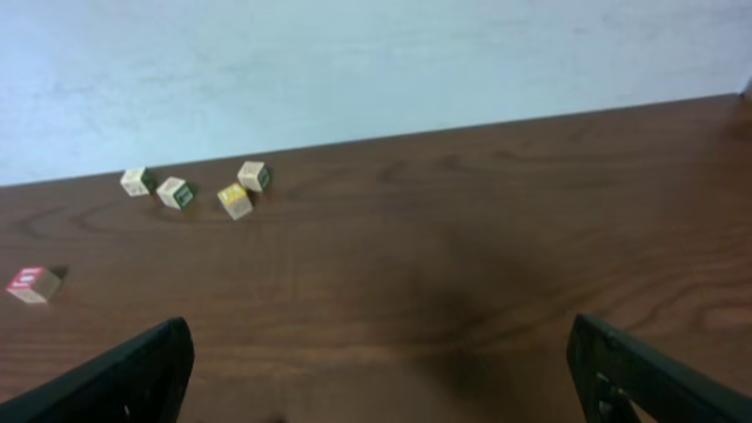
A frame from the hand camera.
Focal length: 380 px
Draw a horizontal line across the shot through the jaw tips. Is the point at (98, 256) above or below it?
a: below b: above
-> b
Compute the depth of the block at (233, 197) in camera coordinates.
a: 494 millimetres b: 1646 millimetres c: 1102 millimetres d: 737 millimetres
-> a
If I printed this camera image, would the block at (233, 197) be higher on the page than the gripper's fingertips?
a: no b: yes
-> b
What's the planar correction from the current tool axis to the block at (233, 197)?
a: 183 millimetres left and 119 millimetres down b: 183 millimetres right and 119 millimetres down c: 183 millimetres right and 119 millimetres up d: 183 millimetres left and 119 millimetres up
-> a
